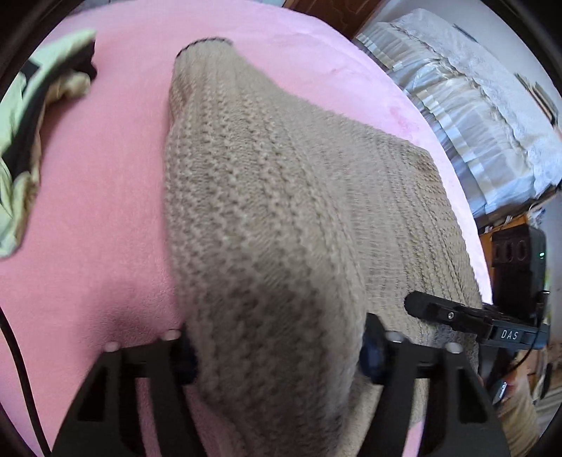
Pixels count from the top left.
Find the depth of the spot at pixel <449, 167>.
1) 14 cm
2) 67 cm
3) 40 cm
4) 23 cm
3
Need depth of the spot at pixel <159, 286> from the camera.
1) 17 cm
2) 27 cm
3) 43 cm
4) 11 cm
4
The spot at pixel <154, 188> further away than the spot at pixel <370, 110>?
1) Yes
2) No
2
Camera-to-spot at pixel <183, 335> range?
1) 32 cm
2) 8 cm
3) 16 cm
2
